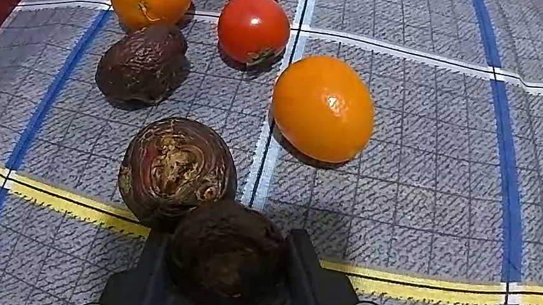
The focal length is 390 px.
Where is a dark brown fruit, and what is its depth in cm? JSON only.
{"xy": [143, 66], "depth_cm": 14.1}
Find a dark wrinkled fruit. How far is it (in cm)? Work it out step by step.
Position in the image: (178, 165)
Edges: (122, 197), (224, 142)
Apparent span = √((224 − 122)² + (197 − 142)²) = 116 px
Physical span ≈ 3.8 cm
Distance from the camera = focal length × physical span ÷ apparent span = 390 × 3.8 ÷ 116 = 12.8 cm
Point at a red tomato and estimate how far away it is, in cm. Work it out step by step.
Position in the image: (252, 21)
Edges: (218, 29), (289, 29)
Apparent span = 289 − 218 = 71 px
Physical span ≈ 2.9 cm
Distance from the camera = focal length × physical span ÷ apparent span = 390 × 2.9 ÷ 71 = 15.9 cm
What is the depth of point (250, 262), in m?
0.102
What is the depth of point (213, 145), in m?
0.126
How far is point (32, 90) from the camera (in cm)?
17.2
